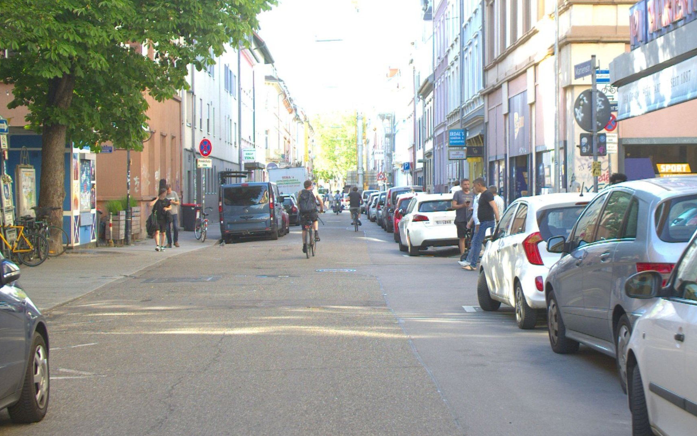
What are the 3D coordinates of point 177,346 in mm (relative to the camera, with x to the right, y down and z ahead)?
(-1693, 1269, 13776)

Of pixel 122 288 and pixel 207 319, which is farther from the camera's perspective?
pixel 122 288

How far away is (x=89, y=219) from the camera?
35.0 metres

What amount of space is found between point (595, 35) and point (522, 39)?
39.3 feet

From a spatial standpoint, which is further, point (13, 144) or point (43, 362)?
point (13, 144)

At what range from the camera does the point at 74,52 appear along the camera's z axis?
25.4 meters

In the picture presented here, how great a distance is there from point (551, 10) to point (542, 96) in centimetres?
246

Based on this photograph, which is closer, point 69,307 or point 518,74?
point 69,307

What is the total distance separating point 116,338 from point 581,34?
20.3 meters

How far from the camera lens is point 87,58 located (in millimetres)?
27630

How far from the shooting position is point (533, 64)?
4128 cm

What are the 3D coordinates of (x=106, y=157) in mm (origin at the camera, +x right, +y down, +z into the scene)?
(-6356, -1585, 36387)

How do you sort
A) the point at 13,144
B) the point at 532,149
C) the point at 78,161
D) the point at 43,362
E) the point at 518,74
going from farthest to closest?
the point at 518,74 → the point at 532,149 → the point at 78,161 → the point at 13,144 → the point at 43,362

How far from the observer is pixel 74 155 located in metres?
32.2

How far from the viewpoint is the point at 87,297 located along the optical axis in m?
20.7

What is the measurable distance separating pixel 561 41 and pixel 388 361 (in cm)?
2486

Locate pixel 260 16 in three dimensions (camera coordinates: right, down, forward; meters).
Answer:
(-1.90, -4.31, 29.83)

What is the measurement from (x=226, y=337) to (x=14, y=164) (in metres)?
21.2

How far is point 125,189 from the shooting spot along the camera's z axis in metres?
44.3

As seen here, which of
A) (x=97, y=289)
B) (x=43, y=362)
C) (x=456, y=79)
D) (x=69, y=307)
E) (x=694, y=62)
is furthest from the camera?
(x=456, y=79)

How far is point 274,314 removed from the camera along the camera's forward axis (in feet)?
56.4

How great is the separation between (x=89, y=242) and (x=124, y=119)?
3.76 metres

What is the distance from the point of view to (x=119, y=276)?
83.6ft
